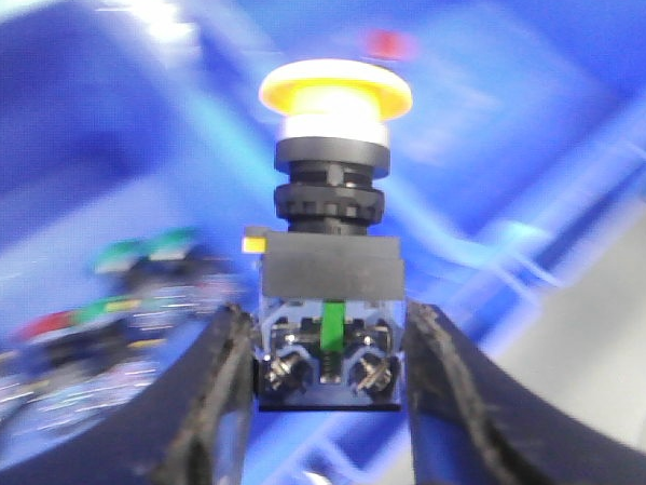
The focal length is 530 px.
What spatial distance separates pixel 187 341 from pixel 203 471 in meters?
0.344

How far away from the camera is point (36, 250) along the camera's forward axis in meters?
0.420

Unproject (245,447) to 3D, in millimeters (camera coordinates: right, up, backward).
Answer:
(-15, -40, -106)

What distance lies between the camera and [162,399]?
77 mm

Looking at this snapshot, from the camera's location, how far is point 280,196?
129 mm

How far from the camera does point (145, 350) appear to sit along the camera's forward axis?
0.383 metres

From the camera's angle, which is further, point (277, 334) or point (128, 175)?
point (128, 175)

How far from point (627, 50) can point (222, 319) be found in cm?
62.4

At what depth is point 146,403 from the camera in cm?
7.6

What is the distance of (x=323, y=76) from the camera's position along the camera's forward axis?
0.123 metres

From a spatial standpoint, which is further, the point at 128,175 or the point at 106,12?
the point at 128,175

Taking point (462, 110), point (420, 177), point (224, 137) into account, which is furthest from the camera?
point (462, 110)

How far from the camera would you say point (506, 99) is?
580 millimetres

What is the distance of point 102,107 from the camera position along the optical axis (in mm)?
426

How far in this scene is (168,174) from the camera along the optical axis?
406 millimetres

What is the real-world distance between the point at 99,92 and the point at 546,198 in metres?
0.332

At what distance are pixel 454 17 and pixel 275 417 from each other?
0.547m

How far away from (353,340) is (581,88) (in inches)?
23.28

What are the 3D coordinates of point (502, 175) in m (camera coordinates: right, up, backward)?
(0.180, 0.067, -0.533)

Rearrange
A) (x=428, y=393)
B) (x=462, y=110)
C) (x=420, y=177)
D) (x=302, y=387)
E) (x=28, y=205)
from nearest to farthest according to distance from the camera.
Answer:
(x=428, y=393), (x=302, y=387), (x=28, y=205), (x=420, y=177), (x=462, y=110)

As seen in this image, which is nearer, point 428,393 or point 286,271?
point 428,393

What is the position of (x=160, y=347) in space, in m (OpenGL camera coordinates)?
(-0.120, -0.077, -0.397)

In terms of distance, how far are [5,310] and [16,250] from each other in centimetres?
4.9
